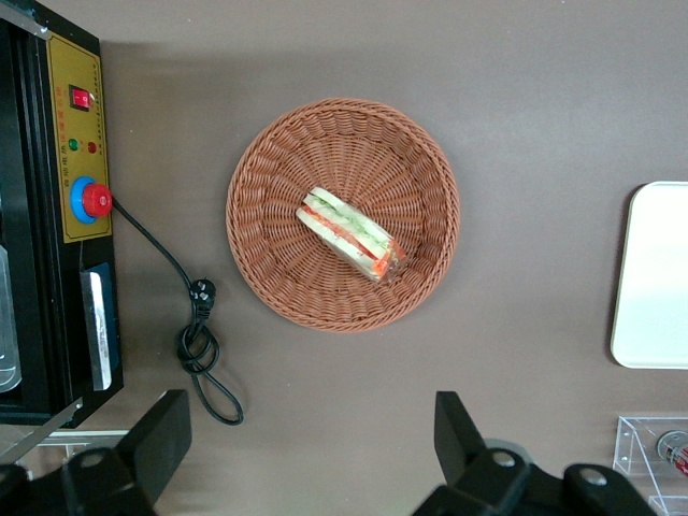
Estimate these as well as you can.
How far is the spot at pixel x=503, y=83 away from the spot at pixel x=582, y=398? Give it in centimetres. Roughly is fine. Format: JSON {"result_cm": 47}
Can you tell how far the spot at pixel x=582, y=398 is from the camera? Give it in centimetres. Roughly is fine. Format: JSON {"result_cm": 62}
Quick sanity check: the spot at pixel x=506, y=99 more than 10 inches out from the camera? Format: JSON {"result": true}
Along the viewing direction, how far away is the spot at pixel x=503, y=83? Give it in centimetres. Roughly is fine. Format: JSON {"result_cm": 54}
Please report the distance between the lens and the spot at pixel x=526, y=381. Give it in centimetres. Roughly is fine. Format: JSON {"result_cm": 61}
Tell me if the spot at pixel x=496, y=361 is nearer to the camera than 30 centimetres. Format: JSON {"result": false}
